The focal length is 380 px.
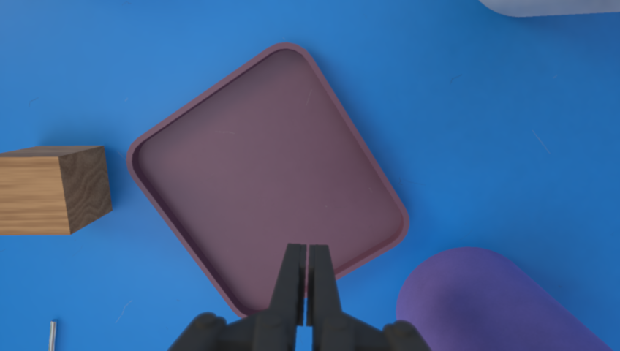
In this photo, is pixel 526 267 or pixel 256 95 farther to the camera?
pixel 526 267

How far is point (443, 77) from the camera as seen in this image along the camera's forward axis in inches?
7.75

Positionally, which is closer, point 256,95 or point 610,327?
point 256,95

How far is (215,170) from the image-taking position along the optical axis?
20.7cm

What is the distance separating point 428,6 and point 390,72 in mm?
36

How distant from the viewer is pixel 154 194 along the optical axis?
0.206 m

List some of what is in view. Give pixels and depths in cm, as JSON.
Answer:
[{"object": "cube", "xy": [53, 189], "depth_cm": 17.5}, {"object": "tray", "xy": [267, 178], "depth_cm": 20.7}]

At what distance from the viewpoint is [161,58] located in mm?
198

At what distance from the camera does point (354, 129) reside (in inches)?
7.60

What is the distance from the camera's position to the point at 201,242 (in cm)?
21.6

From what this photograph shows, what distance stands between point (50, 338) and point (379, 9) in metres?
0.269

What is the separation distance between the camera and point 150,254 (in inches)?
8.73

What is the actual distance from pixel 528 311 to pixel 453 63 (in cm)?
12.1

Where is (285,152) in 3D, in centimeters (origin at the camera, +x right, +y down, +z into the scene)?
(-1.3, -1.2, 20.4)

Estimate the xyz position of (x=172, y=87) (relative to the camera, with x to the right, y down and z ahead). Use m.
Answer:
(-0.073, -0.047, 0.201)

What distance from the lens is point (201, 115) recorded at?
0.201 metres

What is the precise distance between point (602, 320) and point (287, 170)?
20.7 cm

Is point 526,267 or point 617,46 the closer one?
point 617,46
